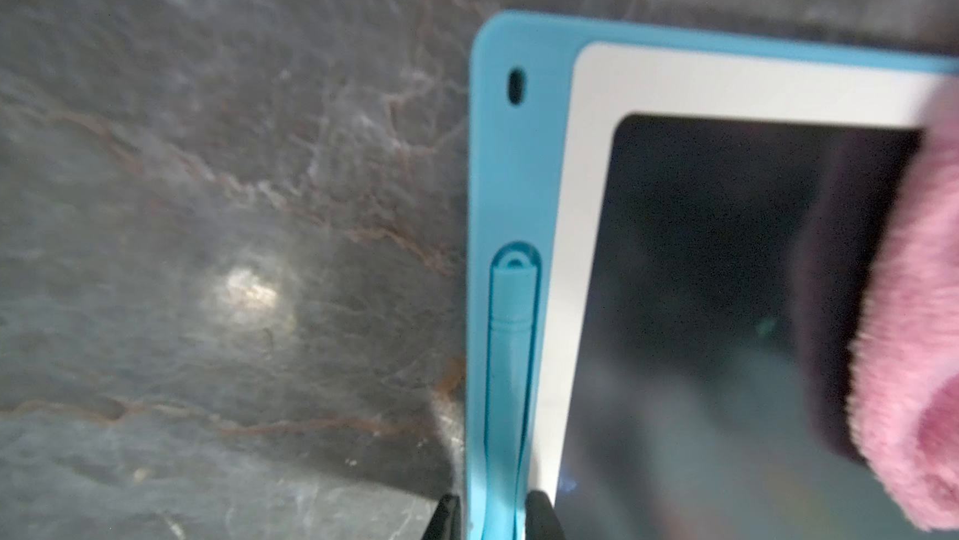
If the stylus seen at x=513, y=270 and the tablet seen at x=657, y=144 are sorted by x with reverse=True, which ends up last, the stylus seen at x=513, y=270 or the tablet seen at x=657, y=144? -> the stylus
In the camera image, which way does the gripper travel when it goes straight from the tablet seen at x=657, y=144 over to the stylus seen at x=513, y=270: right or left? -> left
If y increases upward from the bottom of the image, is the y of the tablet seen at x=657, y=144 minus the y of the stylus seen at x=513, y=270 negative or positive? -> positive
